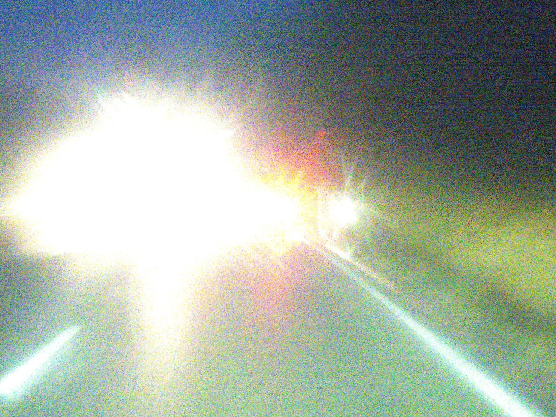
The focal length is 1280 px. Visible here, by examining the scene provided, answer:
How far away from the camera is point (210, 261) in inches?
990

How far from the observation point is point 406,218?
32510mm

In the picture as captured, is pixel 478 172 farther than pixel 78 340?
Yes

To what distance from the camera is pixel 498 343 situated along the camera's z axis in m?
11.4

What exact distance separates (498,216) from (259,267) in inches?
187

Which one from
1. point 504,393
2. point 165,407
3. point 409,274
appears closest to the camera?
point 165,407

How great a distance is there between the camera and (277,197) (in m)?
25.3

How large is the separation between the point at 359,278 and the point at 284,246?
203 inches

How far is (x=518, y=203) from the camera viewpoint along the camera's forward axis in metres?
24.8

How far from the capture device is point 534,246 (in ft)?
61.3

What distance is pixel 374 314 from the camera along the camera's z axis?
14.7 metres

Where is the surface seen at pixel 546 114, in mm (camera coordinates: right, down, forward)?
(5880, -2038, 28115)

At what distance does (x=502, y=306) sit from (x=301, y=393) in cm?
553

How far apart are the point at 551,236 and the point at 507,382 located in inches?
357

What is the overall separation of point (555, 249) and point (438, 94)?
27085 millimetres

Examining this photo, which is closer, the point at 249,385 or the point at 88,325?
the point at 249,385

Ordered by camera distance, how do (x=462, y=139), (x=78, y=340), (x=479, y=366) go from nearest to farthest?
(x=479, y=366), (x=78, y=340), (x=462, y=139)

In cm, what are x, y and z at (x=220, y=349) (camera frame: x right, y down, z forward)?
(-50, 123, 1132)

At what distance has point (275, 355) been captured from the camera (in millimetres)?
10710

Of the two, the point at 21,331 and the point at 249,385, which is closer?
the point at 249,385

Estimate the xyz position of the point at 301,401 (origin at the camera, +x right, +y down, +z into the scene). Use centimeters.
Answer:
(16, 128, 860)

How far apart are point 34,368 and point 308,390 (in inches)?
94.7

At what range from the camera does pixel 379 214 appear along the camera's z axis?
37935 mm
